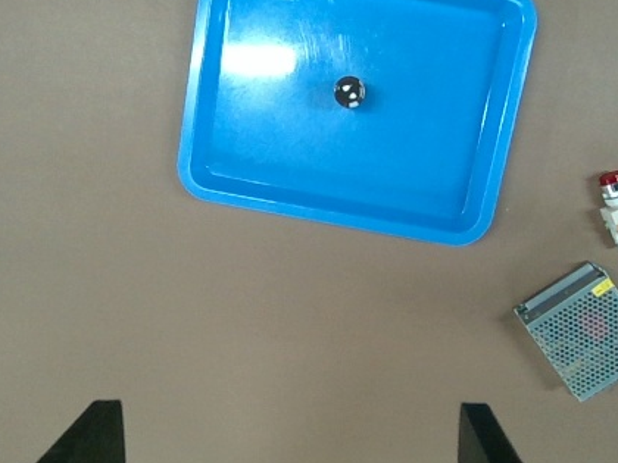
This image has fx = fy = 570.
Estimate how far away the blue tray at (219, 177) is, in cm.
57.7
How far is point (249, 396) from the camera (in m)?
0.671
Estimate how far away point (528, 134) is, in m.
0.604
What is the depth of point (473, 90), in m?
0.598
